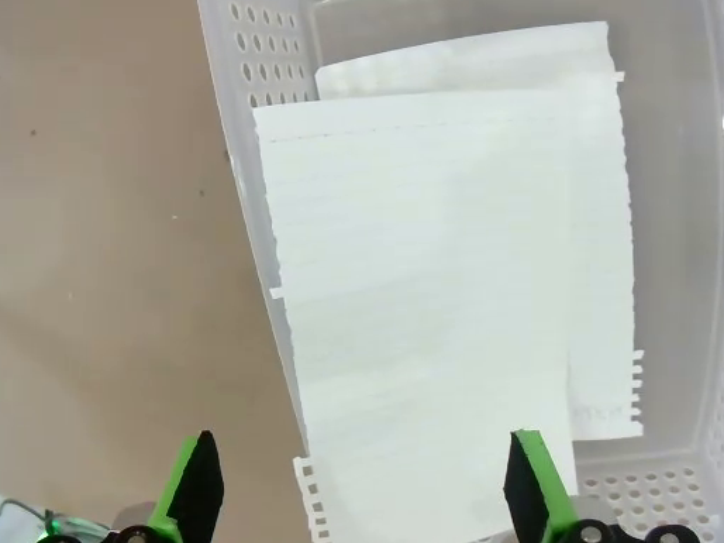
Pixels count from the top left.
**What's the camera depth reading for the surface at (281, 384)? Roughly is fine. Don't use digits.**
two hundred ninety millimetres

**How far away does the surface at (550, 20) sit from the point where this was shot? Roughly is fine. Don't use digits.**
one hundred ninety-three millimetres

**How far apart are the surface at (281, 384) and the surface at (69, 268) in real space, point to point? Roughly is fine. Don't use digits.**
one hundred sixty-four millimetres

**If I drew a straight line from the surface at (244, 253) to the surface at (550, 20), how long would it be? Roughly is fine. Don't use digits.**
one hundred eighty-nine millimetres

